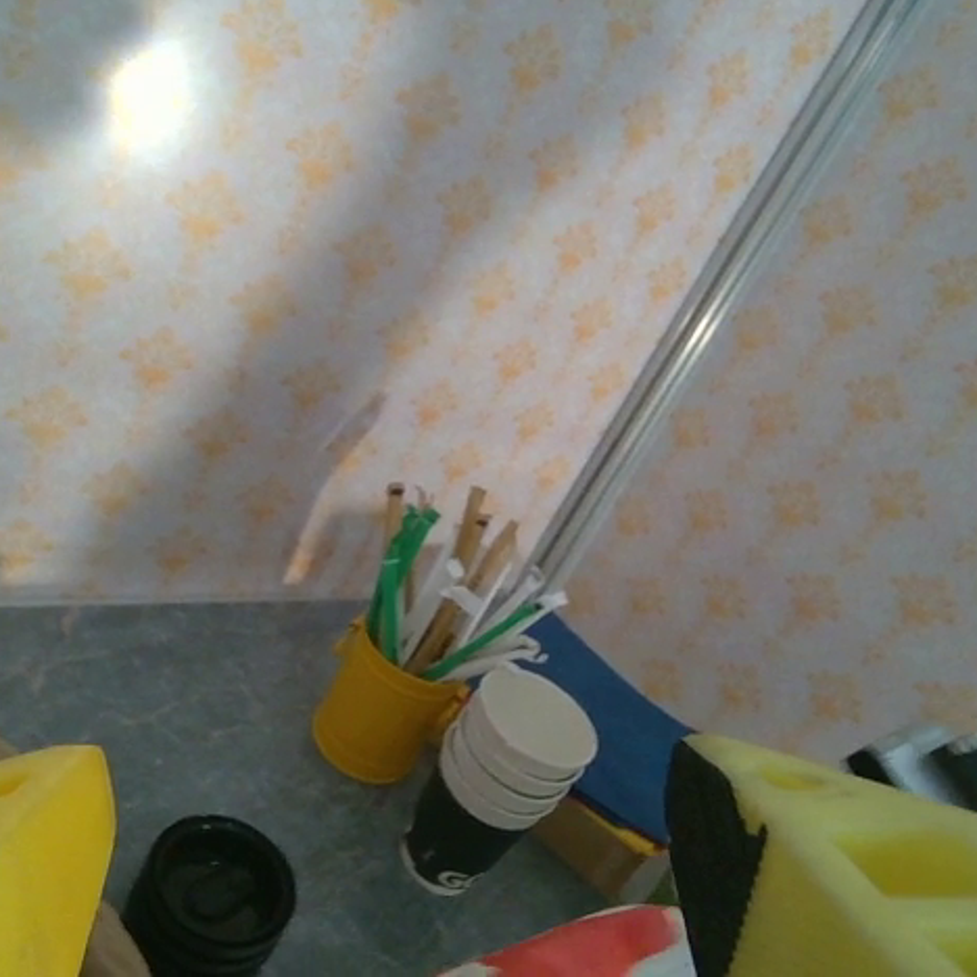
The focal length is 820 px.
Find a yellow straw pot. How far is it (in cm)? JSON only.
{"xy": [378, 715], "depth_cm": 63.6}
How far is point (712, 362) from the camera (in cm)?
89.0
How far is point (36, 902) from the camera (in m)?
0.076
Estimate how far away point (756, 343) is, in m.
0.853
